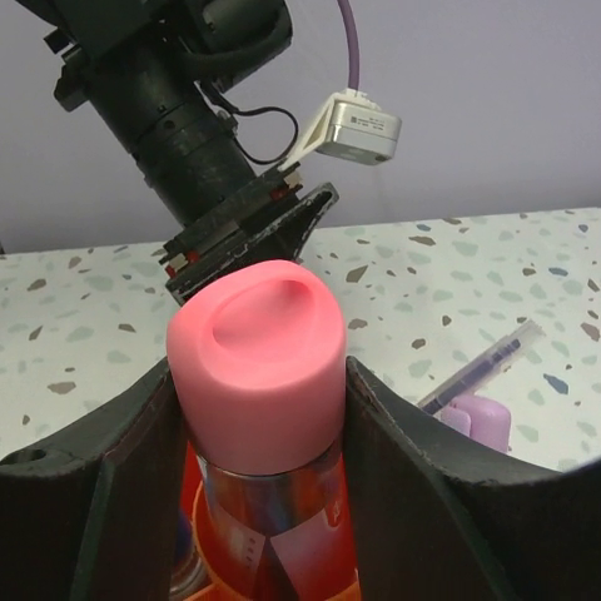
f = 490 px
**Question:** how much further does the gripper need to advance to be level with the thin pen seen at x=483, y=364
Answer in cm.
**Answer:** 2

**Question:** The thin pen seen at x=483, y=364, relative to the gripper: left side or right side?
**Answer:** right

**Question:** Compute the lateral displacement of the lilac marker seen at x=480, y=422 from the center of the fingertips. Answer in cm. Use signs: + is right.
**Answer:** 7

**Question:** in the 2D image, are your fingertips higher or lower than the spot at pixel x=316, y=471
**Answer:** higher

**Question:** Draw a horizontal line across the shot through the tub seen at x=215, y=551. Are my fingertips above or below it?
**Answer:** above

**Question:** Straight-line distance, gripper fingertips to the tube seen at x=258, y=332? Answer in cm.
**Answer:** 4

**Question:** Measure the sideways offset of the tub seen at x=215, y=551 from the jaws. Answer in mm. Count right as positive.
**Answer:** -15

